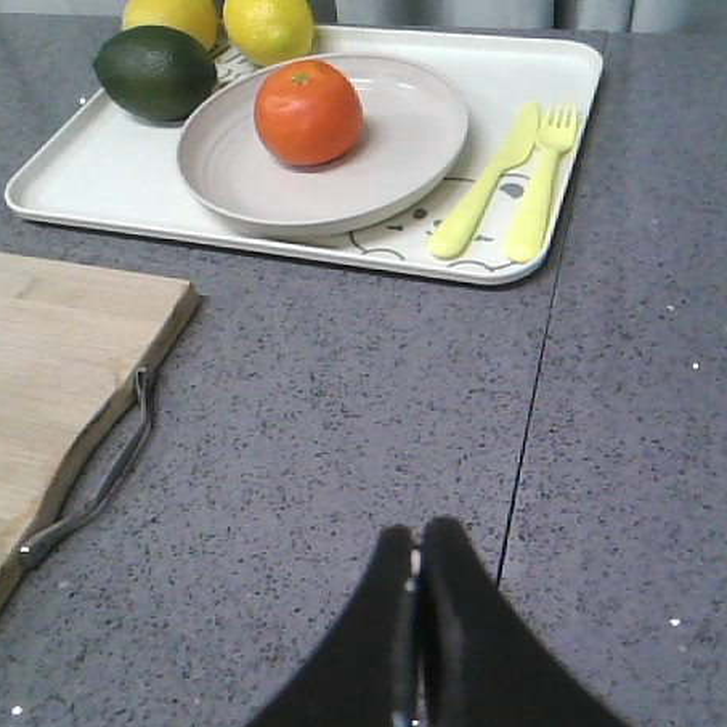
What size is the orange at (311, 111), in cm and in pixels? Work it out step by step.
Real span ≈ 6.9 cm
Edge pixels: (256, 130), (357, 96)
Span in pixels = √((357 - 256)² + (130 - 96)²) = 107 px
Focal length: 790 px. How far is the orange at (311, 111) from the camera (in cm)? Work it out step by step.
Distance = focal length × real span / span in pixels = 790 × 6.9 / 107 = 50.9 cm
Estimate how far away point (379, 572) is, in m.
0.10
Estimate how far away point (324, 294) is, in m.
0.47
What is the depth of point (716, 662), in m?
0.31
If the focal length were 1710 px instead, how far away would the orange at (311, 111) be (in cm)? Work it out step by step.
Distance = focal length × real span / span in pixels = 1710 × 6.9 / 107 = 110.3 cm
